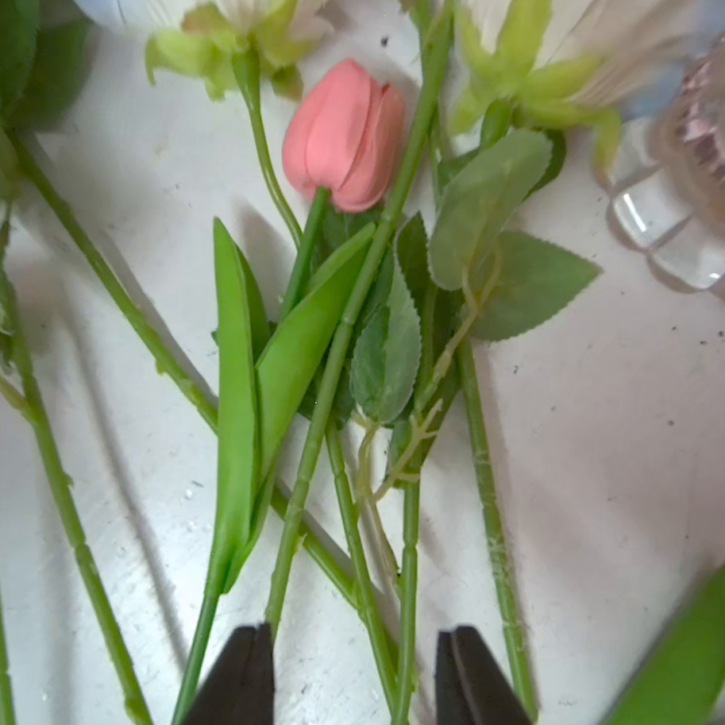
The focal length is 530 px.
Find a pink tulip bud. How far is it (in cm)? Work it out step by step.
Pixel: (345, 128)
Endpoints: (295, 114), (397, 156)
Apparent span = √((397 − 295)² + (156 − 114)²) = 110 px
Physical span ≈ 3.5 cm
Distance from the camera = focal length × physical span ÷ apparent span = 530 × 3.5 ÷ 110 = 16.9 cm
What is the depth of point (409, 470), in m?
0.17
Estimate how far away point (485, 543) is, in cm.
17.9
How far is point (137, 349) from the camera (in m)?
0.20
